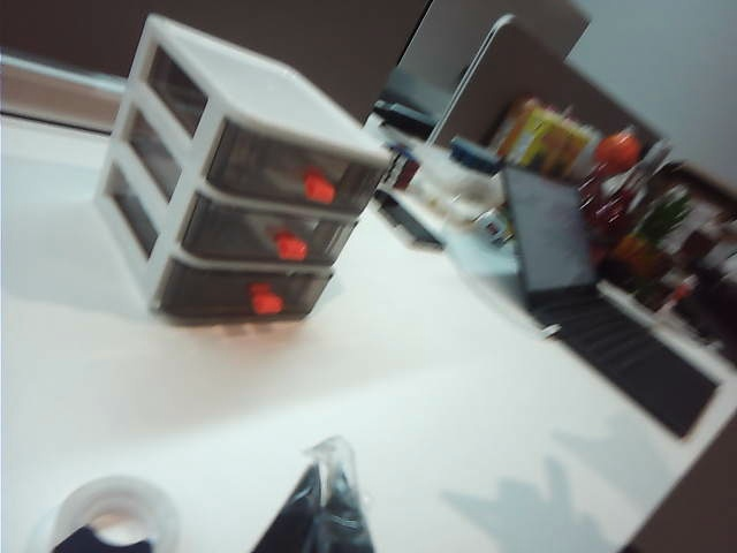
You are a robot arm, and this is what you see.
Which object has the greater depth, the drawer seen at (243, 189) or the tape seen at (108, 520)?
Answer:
The drawer
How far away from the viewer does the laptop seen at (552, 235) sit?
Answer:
31 in
